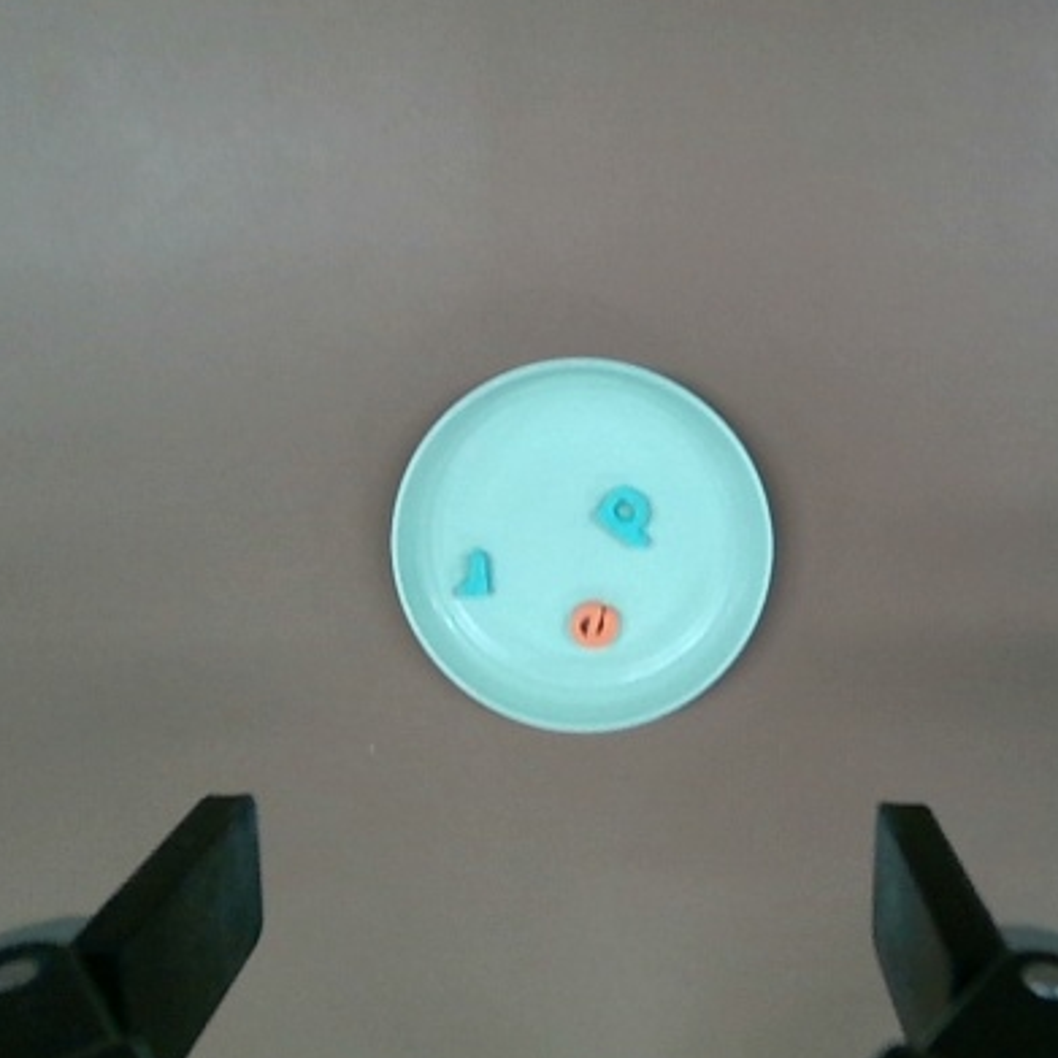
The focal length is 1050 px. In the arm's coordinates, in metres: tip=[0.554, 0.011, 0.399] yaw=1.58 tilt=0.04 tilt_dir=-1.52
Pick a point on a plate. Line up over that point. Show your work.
Plate: at (580, 515)
Where the gripper would land: (646, 470)
Gap right in the picture ~ -0.035 m
Gap up in the picture ~ -0.024 m
Picture right, in the arm's axes = (cos(yaw), sin(yaw)) = (cos(1.58), sin(1.58)) = (-0.009, 1.000)
Picture up, in the arm's axes = (-sin(yaw), cos(yaw)) = (-1.000, -0.009)
Move = gap right * picture right + gap up * picture up = -0.035 * (-0.009, 1.000) + (-0.024) * (-1.000, -0.009) = (0.024, -0.035) m
New position = tip + move = (0.554, 0.011) + (0.024, -0.035) = (0.578, -0.024) m
Distance to move = sqrt(0.024**2 + (-0.035)**2) = 0.042 m
Lined up to begin with (within 0.02 m)? 0.042 >= 0.02, so no
